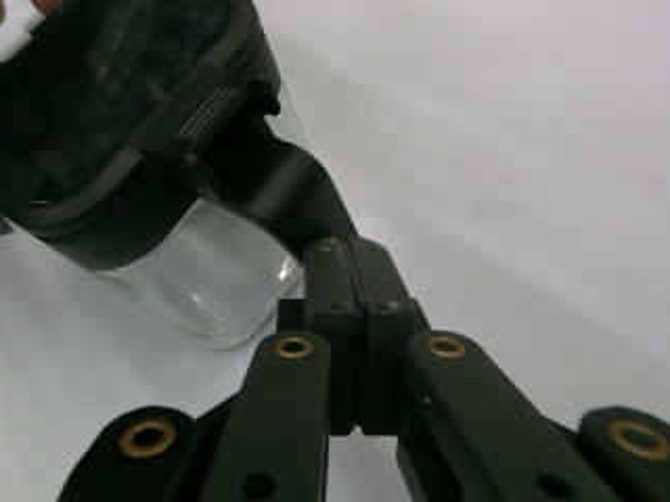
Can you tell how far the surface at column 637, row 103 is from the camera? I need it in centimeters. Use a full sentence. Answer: The surface at column 637, row 103 sits 17.1cm from the camera.
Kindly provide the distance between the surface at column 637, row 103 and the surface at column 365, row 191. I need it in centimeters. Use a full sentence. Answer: In the real scene, the surface at column 637, row 103 and the surface at column 365, row 191 are separated by 10.2cm, point to point.
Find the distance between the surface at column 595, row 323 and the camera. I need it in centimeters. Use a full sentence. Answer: The estimated depth of the surface at column 595, row 323 from the camera is 13.8cm.
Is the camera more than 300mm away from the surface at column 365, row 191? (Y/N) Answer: N
